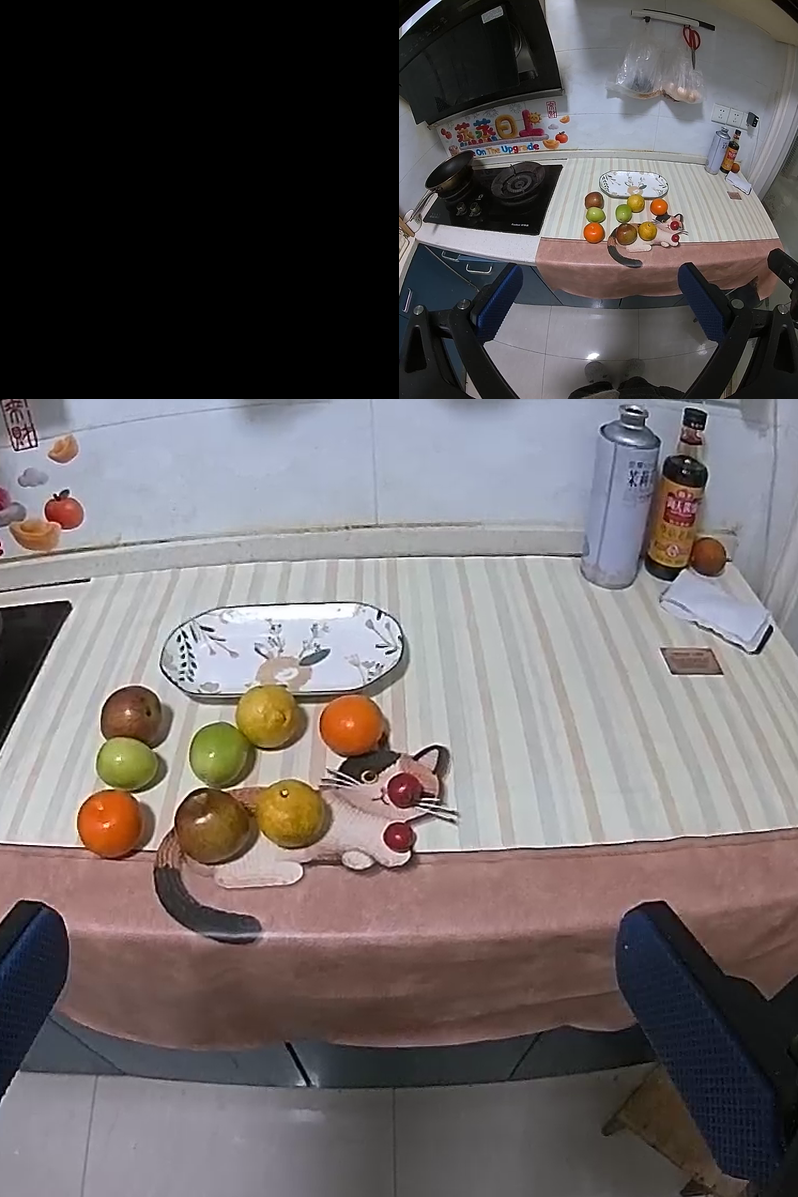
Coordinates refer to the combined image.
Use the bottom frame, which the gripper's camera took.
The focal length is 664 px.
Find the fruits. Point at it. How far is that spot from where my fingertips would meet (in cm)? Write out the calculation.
Where the fingertips would meet: pixel (345, 899), depth: about 12.9 cm
Fruits: pixel (229, 773), depth: about 62.0 cm
Ahead = object depth - fingertip depth = 62.0 - 12.9 = 49.1 cm
Right of the fingertips: about -10.6 cm
Down from the fingertips: about 1.6 cm
Straight-line distance = sqrt(ahead^2 + right^2 + down^2) = sqrt(49.1^2 + (-10.6)^2 + 1.6^2) = 50.3 cm
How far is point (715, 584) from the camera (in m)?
0.826
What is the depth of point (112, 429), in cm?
77.6
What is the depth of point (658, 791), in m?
0.596
